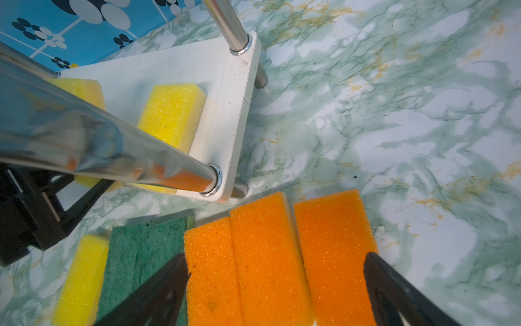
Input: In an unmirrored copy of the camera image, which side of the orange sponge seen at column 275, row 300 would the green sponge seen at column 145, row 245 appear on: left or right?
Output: left
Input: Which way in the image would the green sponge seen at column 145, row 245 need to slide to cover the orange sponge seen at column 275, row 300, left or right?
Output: right
